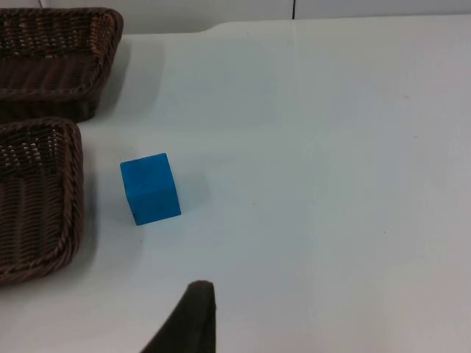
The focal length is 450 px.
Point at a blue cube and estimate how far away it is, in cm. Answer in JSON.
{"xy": [148, 179], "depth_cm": 45.0}
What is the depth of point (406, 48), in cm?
66.4
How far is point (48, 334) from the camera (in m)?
0.401
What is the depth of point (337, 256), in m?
0.442
